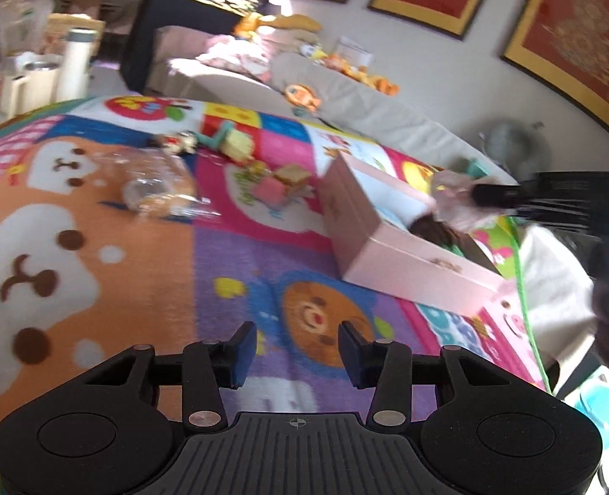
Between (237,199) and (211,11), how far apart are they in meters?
2.282

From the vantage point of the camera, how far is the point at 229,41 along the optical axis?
1.754 meters

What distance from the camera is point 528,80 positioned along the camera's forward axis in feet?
3.358

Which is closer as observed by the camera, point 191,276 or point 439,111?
point 191,276

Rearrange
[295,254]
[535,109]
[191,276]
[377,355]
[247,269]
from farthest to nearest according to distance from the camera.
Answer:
[535,109]
[295,254]
[247,269]
[191,276]
[377,355]

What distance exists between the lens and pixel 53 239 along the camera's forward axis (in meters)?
0.161

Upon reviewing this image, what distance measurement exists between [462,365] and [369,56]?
1.913 metres

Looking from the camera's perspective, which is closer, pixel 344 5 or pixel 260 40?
pixel 344 5

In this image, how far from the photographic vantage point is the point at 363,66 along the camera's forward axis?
156.5 centimetres

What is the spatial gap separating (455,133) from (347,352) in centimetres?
152.1

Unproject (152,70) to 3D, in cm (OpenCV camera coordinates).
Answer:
(-99.7, -118.0, 166.5)

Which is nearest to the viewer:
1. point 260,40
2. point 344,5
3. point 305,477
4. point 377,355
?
point 305,477

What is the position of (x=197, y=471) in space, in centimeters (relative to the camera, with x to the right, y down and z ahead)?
(-1.9, 4.0, 4.3)

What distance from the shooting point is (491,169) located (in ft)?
3.450

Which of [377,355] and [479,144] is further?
[479,144]

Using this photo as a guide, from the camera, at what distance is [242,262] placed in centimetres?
24.5

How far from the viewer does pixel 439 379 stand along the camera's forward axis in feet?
0.279

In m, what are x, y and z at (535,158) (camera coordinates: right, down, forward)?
(0.960, -0.371, 1.004)

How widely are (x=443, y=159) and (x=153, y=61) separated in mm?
1875

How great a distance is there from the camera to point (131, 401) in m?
0.059

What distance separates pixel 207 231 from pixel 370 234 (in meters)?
0.140

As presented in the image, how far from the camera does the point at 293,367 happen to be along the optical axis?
0.611ft

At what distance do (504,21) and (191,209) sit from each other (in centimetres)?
174.4
